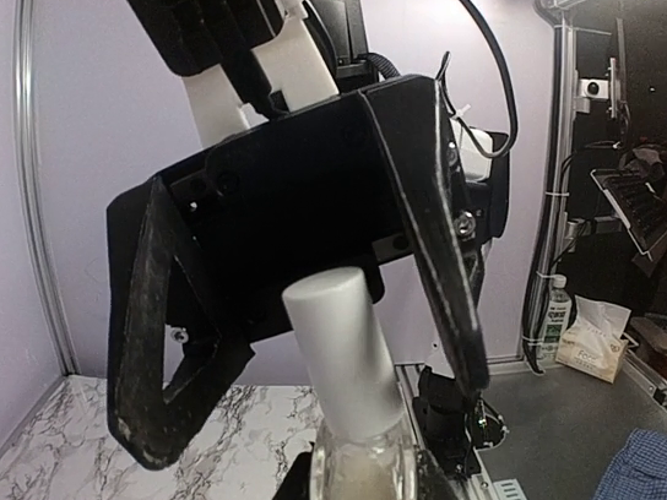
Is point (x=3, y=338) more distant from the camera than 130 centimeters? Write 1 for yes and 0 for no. 0
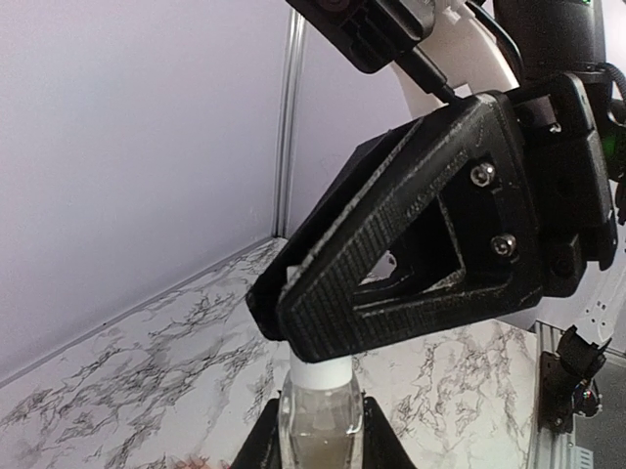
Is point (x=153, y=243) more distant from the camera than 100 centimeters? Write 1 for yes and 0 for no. 0
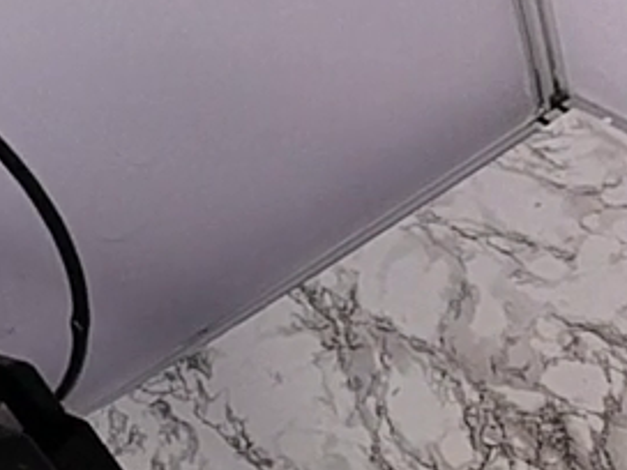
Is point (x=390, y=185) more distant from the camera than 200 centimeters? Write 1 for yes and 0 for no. 0
